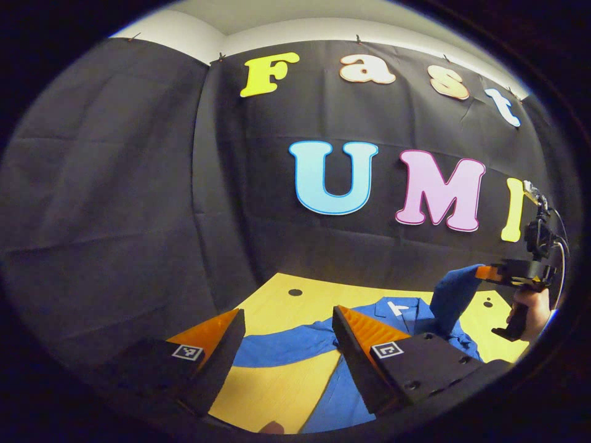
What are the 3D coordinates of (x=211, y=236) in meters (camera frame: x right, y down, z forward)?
(-0.416, 0.084, 0.912)

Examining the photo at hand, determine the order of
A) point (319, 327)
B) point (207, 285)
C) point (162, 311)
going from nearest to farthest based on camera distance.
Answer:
point (319, 327) < point (162, 311) < point (207, 285)

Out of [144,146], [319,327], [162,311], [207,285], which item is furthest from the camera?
[207,285]

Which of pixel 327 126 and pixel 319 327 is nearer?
pixel 319 327

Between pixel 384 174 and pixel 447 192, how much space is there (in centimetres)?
27.1

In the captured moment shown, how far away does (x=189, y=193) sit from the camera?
0.826 metres

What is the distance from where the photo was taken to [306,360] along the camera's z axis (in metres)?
0.365

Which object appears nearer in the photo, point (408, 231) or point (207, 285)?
point (408, 231)

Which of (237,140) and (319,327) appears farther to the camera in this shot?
(237,140)

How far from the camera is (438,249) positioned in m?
0.649

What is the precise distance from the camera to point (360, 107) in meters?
0.636

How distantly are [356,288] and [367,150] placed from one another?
2.113 ft

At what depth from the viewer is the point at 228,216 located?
3.048ft

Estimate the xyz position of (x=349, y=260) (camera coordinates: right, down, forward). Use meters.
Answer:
(0.233, 0.188, 0.802)

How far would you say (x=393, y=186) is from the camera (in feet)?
2.205

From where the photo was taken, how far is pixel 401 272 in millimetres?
735

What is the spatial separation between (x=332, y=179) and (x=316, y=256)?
14.92 inches

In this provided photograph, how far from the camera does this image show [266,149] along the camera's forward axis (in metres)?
0.792

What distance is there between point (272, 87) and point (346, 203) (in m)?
0.687

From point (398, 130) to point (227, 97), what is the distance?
81.4cm

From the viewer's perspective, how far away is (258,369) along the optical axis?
12.76 inches

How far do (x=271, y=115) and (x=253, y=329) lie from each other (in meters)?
0.928

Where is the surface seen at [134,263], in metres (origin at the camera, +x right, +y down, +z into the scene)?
(-0.644, 0.187, 0.580)
